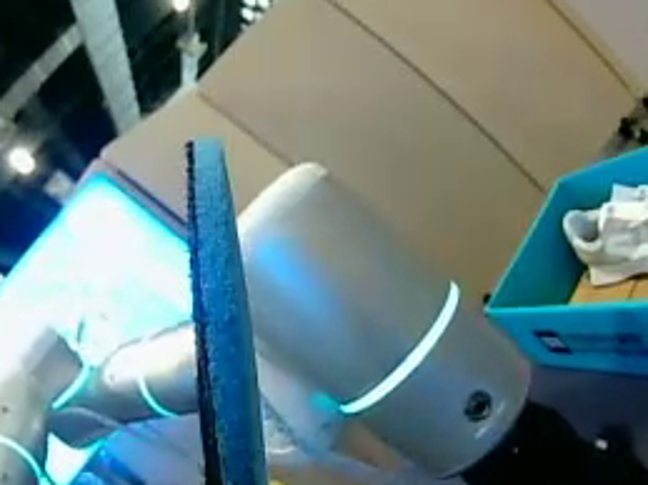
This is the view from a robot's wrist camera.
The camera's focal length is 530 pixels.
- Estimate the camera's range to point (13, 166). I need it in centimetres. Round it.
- 535 centimetres
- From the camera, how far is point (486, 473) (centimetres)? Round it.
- 28 centimetres
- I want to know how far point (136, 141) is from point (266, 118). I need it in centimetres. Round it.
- 65 centimetres
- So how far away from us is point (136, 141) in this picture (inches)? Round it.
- 79 inches
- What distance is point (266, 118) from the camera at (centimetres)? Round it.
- 241 centimetres
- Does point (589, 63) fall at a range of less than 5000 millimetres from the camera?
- yes
